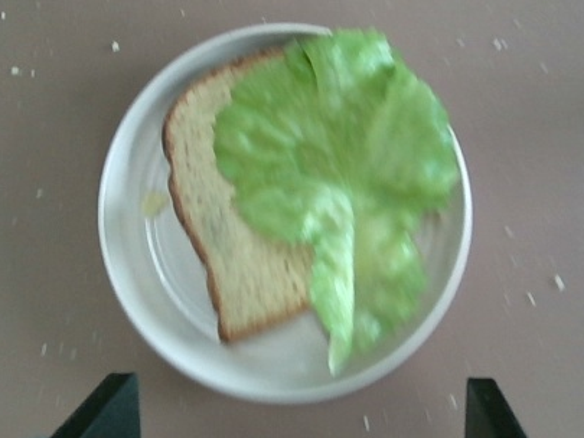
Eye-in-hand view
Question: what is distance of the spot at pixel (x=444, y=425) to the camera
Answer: 307 mm

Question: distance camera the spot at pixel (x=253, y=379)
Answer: 303 mm

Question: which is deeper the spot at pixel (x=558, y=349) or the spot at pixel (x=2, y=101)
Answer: The spot at pixel (x=2, y=101)

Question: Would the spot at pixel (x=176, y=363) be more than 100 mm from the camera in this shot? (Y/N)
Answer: Y

